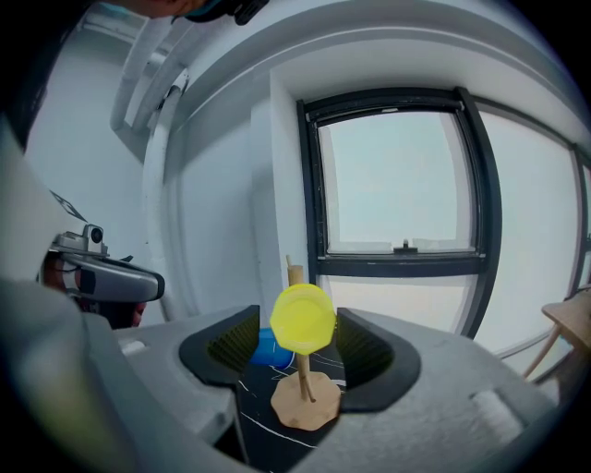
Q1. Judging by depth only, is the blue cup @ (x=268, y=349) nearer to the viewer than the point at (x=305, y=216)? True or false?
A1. True

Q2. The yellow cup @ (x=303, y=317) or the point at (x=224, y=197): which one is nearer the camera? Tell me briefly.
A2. The yellow cup @ (x=303, y=317) is in front.

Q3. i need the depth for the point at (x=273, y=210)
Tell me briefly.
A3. It's roughly 42.7 centimetres from the lens.

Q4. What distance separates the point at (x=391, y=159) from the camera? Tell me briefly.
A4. 55.5 centimetres from the camera.

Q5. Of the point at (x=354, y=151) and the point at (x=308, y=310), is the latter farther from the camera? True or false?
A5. False

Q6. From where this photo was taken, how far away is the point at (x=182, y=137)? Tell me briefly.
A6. Its depth is about 69.7 centimetres.

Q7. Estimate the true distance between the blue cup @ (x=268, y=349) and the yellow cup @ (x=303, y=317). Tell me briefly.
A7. It's about 12.4 centimetres.

